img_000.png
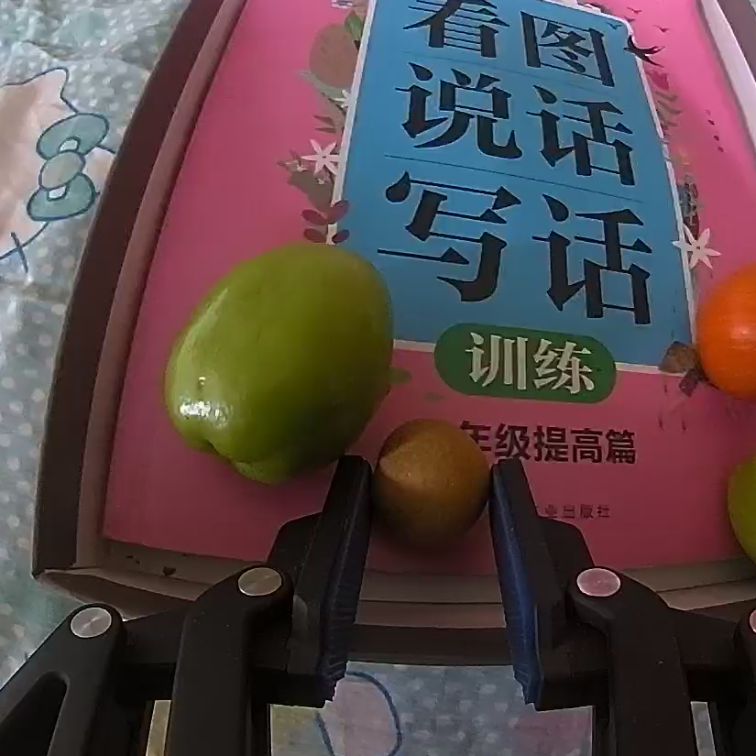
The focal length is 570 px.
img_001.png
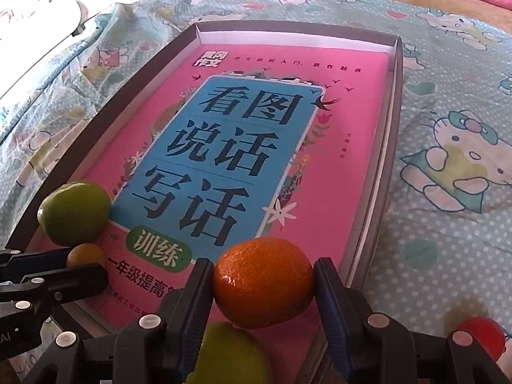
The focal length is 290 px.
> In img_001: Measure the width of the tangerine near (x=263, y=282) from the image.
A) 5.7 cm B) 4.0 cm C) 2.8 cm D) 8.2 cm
B)
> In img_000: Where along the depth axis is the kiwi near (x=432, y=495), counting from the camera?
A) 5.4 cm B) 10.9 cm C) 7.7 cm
B)
